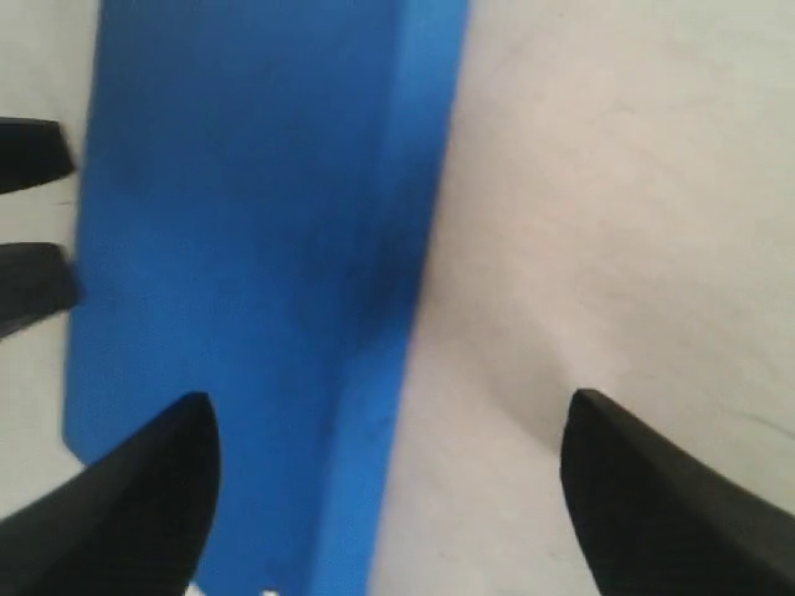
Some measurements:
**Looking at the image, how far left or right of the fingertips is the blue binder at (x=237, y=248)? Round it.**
Left: 4 centimetres

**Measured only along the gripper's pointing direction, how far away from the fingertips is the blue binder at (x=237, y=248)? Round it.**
Around 7 centimetres

